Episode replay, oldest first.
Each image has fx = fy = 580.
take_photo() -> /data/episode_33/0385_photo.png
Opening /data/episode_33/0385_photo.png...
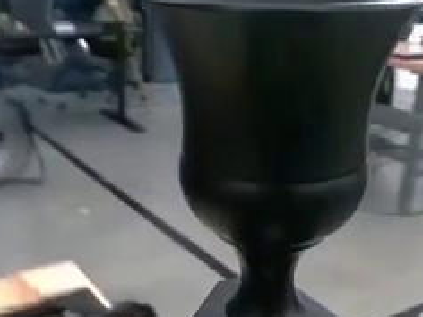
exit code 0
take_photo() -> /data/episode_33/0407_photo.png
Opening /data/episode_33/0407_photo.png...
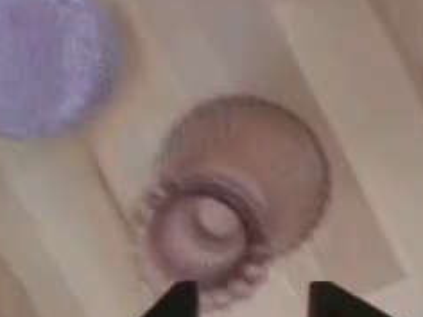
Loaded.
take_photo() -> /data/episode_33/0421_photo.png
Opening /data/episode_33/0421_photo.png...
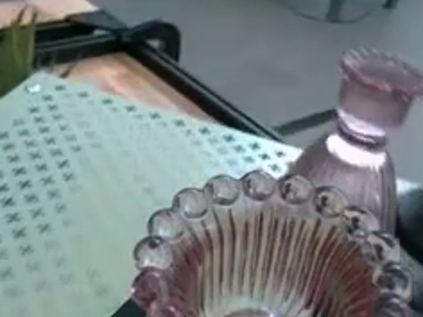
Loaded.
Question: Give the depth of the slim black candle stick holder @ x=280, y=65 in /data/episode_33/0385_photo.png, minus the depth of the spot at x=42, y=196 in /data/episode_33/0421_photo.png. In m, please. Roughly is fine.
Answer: -0.2

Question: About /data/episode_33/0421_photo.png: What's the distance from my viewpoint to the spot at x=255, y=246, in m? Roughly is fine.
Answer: 0.1

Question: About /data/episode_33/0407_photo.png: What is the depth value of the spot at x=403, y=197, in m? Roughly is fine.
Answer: 0.2

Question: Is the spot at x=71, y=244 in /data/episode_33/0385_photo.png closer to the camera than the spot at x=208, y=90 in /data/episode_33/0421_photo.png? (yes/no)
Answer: No.

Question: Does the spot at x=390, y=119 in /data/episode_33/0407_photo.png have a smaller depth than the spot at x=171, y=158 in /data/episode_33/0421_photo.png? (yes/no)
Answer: Yes.

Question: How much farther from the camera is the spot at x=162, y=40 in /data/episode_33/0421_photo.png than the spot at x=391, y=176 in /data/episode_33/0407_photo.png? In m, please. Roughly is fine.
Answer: 0.5

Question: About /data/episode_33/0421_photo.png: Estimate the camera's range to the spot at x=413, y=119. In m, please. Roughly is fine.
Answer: 2.6

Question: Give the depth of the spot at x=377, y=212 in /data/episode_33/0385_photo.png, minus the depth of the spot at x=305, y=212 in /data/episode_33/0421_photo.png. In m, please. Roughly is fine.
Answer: 3.2

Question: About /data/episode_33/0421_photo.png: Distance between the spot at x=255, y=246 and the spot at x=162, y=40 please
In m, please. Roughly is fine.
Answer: 0.7

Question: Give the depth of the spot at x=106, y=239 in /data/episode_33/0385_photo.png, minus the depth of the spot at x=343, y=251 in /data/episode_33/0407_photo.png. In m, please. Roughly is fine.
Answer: 2.6

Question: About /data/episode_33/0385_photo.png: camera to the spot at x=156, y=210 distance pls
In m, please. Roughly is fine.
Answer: 3.2

